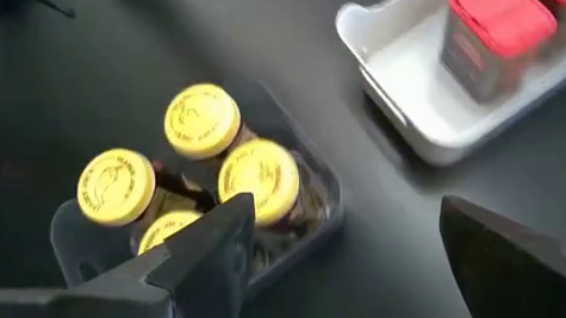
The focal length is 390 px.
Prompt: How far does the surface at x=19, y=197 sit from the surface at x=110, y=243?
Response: 6.3 inches

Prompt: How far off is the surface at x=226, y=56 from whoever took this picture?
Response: 16.1 inches

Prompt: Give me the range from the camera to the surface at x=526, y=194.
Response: 11.2 inches

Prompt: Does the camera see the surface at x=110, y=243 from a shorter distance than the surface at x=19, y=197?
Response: yep

